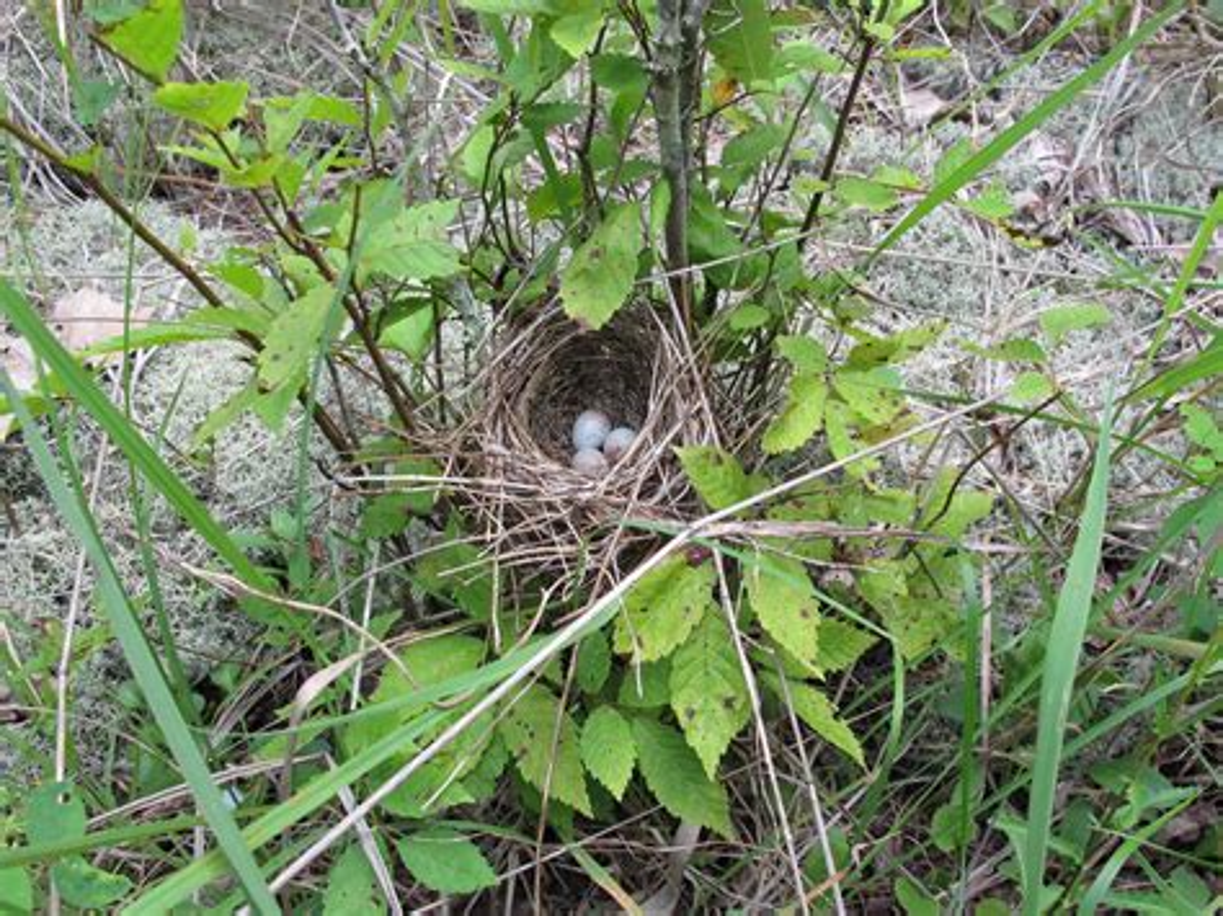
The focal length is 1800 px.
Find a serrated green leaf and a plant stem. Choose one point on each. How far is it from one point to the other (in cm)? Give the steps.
Serrated green leaf: at (710, 692), depth ≈ 76.9 cm
Plant stem: at (837, 138), depth ≈ 82.8 cm
Difference in the image plane ≈ 25.6 cm
Depth difference = 82.8 - 76.9 = 5.9 cm
Total distance = √(difference in the image plane² + depth difference²) = √(25.6² + 5.9²) = 26.3 cm
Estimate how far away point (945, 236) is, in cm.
116.8
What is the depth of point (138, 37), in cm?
66.2
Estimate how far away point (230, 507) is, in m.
0.991
